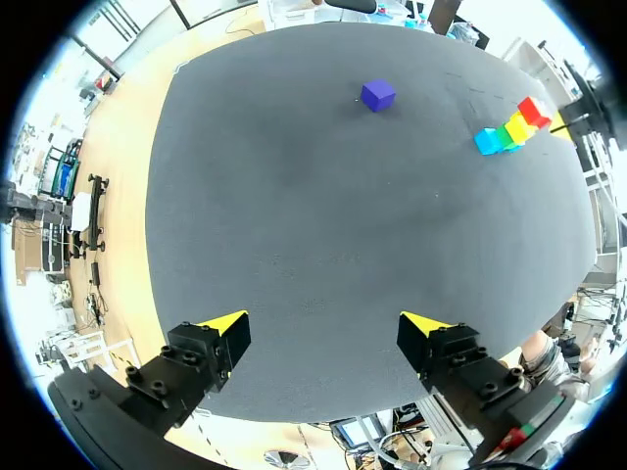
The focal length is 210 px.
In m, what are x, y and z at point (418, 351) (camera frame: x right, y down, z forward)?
(0.044, 0.052, 0.078)

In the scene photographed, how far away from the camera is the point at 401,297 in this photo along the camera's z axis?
0.209m

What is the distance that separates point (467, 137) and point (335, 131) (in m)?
0.198

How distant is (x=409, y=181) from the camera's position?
0.217 m

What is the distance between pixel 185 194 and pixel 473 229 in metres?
0.377

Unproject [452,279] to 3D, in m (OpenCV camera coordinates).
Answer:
(0.153, 0.048, 0.208)

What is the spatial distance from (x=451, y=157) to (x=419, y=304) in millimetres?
191

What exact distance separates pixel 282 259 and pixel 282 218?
0.145ft

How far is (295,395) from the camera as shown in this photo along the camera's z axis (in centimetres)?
20.5

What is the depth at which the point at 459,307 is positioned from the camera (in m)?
0.204

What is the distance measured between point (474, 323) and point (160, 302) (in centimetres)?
43.5

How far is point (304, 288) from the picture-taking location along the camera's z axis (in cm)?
21.4

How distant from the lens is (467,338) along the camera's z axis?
61mm

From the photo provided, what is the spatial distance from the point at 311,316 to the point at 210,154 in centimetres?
24.1

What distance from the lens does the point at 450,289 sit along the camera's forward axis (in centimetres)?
20.7

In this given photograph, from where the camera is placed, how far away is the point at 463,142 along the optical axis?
219mm

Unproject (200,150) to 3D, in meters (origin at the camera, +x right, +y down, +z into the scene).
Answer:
(-0.170, -0.124, 0.230)

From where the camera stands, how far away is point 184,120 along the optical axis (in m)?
0.236
